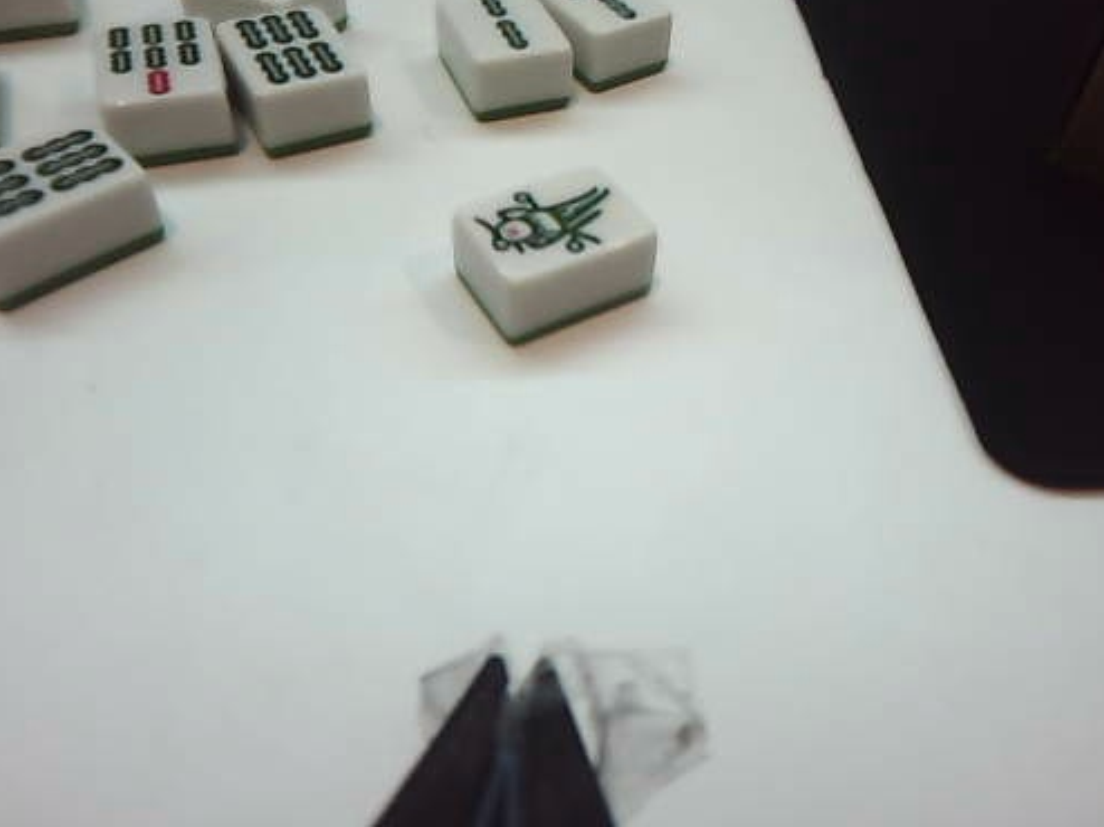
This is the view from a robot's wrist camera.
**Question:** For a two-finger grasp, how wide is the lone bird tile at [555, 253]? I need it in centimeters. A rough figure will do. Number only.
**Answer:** 5

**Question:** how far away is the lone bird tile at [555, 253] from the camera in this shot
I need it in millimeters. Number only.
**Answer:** 244

